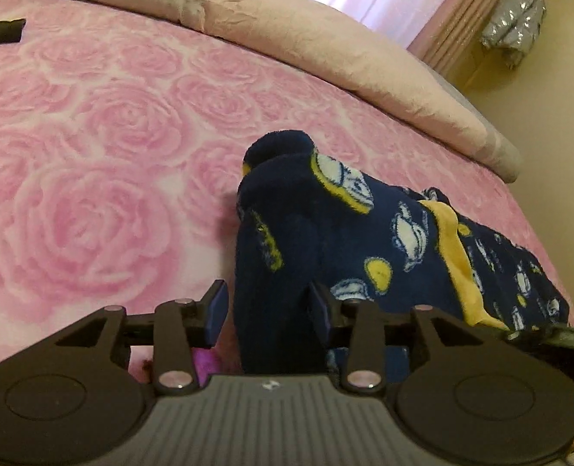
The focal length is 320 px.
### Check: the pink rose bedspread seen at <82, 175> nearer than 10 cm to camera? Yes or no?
no

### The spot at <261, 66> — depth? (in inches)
20.0

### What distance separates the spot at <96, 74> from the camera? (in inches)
11.0

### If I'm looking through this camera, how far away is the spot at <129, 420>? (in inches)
1.9

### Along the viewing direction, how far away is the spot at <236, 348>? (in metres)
0.187

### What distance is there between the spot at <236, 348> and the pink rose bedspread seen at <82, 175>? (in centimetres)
16.5

